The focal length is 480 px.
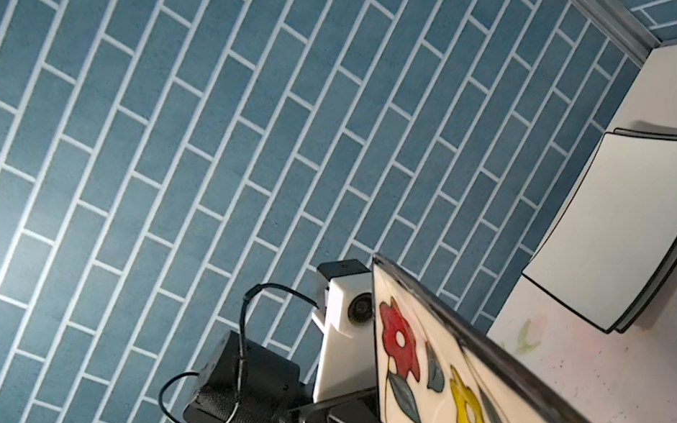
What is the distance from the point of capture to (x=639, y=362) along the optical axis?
42.2 cm

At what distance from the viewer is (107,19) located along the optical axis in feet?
2.31

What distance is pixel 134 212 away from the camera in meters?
0.74

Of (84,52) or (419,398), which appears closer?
(419,398)

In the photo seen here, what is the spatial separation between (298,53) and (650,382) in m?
0.58

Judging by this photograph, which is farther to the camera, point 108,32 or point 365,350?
point 108,32

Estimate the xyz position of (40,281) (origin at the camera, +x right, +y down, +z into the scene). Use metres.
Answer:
(-0.381, 0.097, 0.748)

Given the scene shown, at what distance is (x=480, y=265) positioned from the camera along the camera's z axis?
0.77 meters

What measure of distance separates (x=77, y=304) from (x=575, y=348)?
669mm

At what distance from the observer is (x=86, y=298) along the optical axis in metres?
0.75

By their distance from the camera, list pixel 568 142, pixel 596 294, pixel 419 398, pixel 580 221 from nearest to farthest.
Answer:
pixel 419 398 < pixel 596 294 < pixel 580 221 < pixel 568 142

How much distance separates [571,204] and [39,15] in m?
0.68

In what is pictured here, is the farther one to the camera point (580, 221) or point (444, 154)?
point (444, 154)

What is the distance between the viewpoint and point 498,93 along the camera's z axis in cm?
73.6

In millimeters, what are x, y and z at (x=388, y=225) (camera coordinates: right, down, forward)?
(83, 24, 758)

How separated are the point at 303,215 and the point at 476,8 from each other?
37.2cm

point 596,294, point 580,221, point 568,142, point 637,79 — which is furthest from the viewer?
point 568,142

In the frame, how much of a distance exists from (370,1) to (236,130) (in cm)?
24.3

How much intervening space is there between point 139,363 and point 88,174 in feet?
0.84

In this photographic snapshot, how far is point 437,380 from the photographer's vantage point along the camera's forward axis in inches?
6.37

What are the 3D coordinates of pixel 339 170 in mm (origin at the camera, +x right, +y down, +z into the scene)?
(10, -51, 743)

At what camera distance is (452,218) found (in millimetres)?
761

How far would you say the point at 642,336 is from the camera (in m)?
0.43
